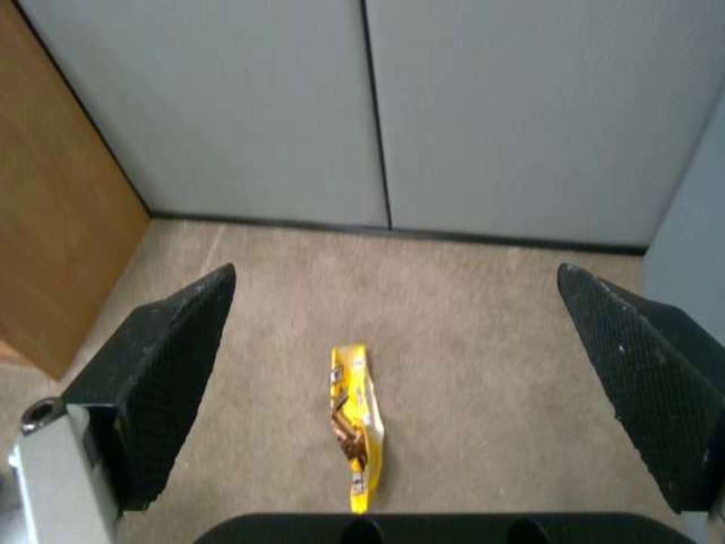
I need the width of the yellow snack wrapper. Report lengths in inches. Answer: 2.7 in
